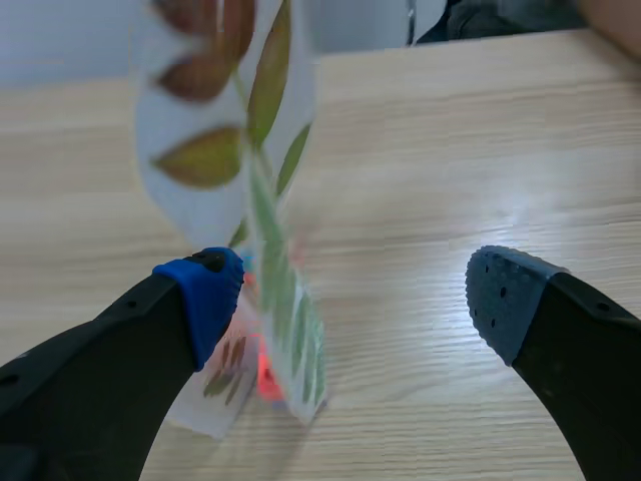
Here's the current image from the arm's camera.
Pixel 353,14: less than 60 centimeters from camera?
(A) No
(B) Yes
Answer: (A) No
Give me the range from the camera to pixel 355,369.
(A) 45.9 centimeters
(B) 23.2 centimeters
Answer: (B) 23.2 centimeters
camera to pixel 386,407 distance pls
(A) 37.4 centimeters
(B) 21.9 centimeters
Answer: (B) 21.9 centimeters
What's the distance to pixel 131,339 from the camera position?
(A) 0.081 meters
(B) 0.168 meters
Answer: (A) 0.081 meters
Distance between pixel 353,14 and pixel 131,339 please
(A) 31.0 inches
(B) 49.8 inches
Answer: (A) 31.0 inches
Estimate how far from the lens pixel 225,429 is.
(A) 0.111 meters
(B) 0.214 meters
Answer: (B) 0.214 meters
